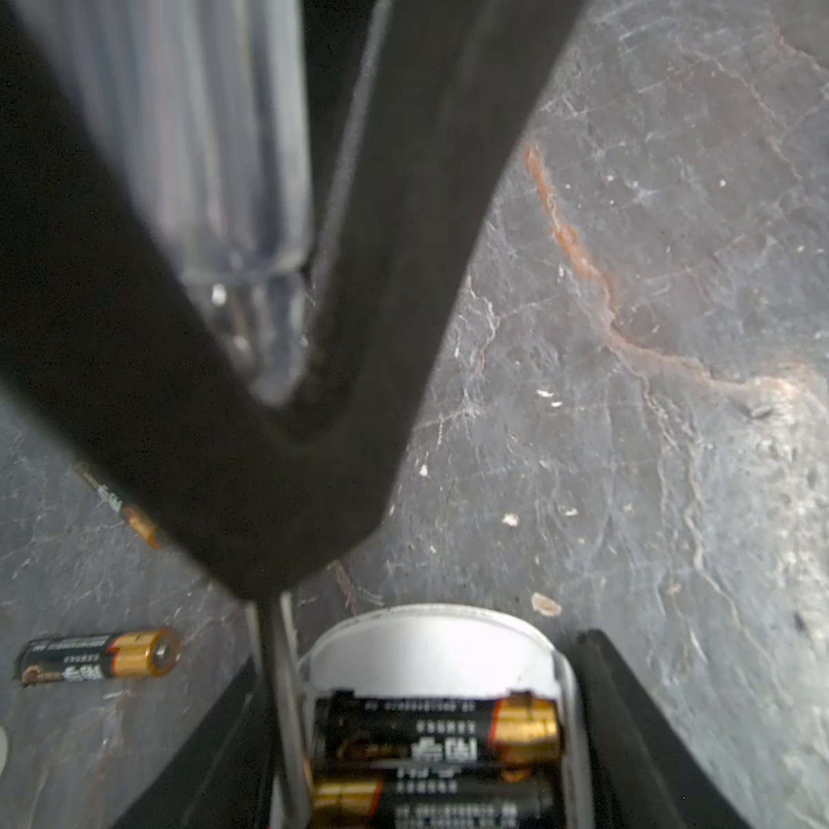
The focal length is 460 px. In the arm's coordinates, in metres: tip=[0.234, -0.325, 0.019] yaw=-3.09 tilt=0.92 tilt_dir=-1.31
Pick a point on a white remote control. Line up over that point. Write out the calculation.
White remote control: at (432, 646)
Where the gripper would land: (429, 668)
Error right in the image ≈ 0.002 m
Error up in the image ≈ 0.004 m
Image right, in the arm's axes = (cos(yaw), sin(yaw)) = (cos(-3.09), sin(-3.09)) = (-0.999, -0.052)
Image up, in the arm's axes = (-sin(yaw), cos(yaw)) = (0.052, -0.999)
Move = error right × image right + error up × image up = 0.002 × (-0.999, -0.052) + 0.004 × (0.052, -0.999) = (-0.002, -0.004) m
Goal = tip + move = (0.234, -0.325) + (-0.002, -0.004) = (0.232, -0.329) m
Length of the move = √((-0.002)² + (-0.004)²) = 0.004 m
Lined up already (within 0.02 m)? 0.004 < 0.02, so yes
